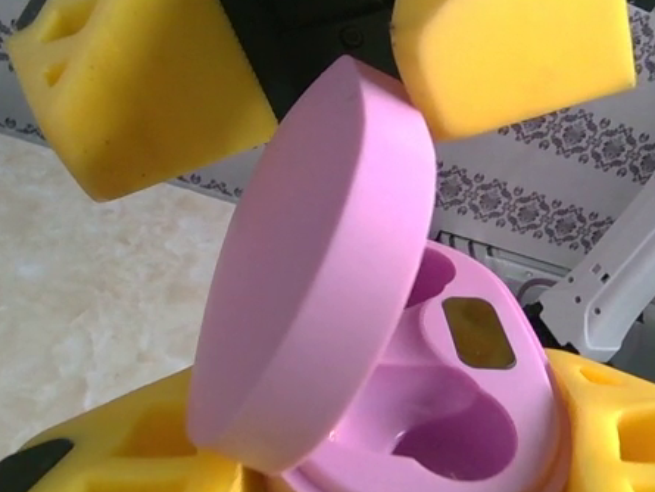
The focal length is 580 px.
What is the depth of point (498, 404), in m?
0.070
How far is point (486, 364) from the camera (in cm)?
7.4
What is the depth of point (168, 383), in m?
0.076
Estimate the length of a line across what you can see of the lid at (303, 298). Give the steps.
Actual span ≈ 4.6 cm
Endpoints: (238, 459), (392, 81)
Span in the image = √((392 - 238)² + (459 - 81)²) = 408 px
